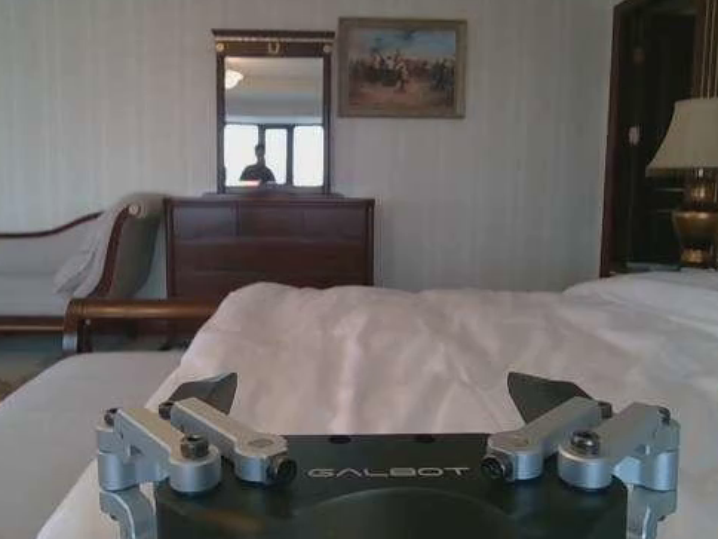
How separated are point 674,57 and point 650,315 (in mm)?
2791

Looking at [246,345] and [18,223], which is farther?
[18,223]

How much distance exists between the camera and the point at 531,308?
1526 mm

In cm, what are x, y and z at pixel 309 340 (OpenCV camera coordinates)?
(-10.0, 14.3, 118.2)

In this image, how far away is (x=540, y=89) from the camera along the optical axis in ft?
12.246

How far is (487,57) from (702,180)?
1.609 m

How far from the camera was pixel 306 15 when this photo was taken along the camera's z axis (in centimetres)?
352.9

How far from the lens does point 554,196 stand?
3832 millimetres

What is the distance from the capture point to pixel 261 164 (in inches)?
141.94

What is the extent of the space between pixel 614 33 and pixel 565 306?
112.58 inches

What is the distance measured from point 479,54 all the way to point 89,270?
103.67 inches

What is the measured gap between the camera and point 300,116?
3587 mm

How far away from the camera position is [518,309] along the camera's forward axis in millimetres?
1475

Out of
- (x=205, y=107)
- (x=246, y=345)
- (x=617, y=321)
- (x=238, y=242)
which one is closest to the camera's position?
(x=246, y=345)

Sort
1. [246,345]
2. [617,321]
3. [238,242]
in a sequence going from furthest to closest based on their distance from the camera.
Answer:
[238,242], [617,321], [246,345]

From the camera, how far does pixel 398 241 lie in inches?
148.56

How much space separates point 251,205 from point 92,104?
125.6 cm

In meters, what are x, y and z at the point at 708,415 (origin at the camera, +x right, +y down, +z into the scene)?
(0.482, 0.201, 0.828)

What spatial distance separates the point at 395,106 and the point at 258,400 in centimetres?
309.9

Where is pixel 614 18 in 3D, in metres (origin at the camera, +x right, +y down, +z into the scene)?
(1.609, -1.578, 3.669)

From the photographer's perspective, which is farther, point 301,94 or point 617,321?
point 301,94

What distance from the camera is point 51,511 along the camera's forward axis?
84.2cm

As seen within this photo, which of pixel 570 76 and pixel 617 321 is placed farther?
pixel 570 76
